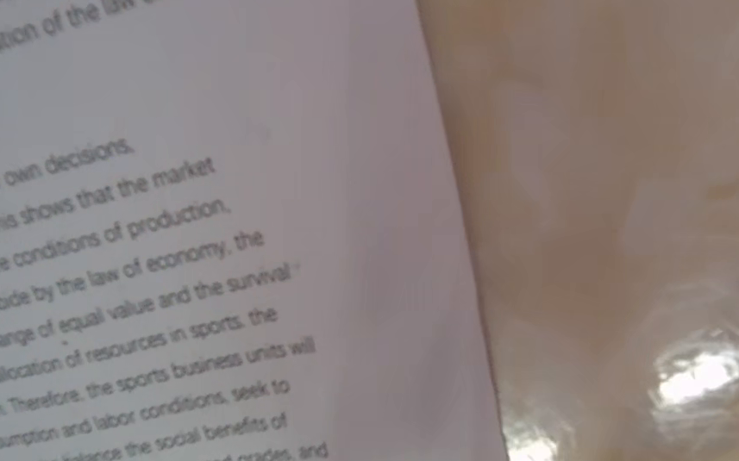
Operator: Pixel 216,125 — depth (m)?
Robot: 0.10 m
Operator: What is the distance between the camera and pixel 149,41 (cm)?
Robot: 10 cm
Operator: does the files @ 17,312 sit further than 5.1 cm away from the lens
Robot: yep
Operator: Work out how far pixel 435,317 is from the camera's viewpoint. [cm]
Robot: 10 cm
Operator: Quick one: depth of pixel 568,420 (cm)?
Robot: 10 cm
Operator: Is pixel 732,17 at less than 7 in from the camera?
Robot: yep
